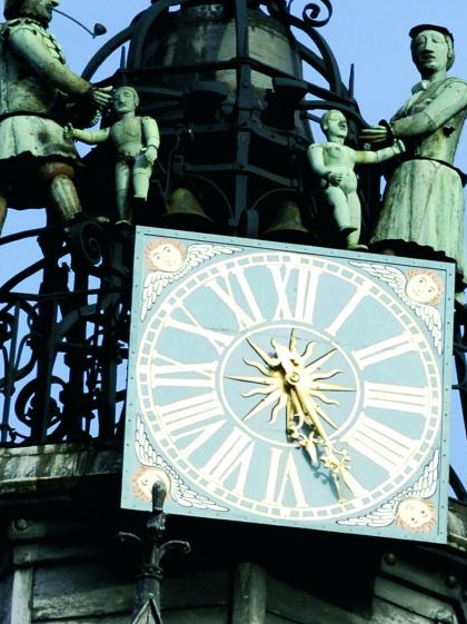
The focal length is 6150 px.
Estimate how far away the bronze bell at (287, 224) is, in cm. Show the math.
Edge pixels: (260, 234), (313, 234)
True span ≈ 35.2 cm
Apparent span = 313 − 260 = 53 px
Distance from the camera = focal length × true span ÷ apparent span = 6150 × 35.2 ÷ 53 = 4084.5 cm
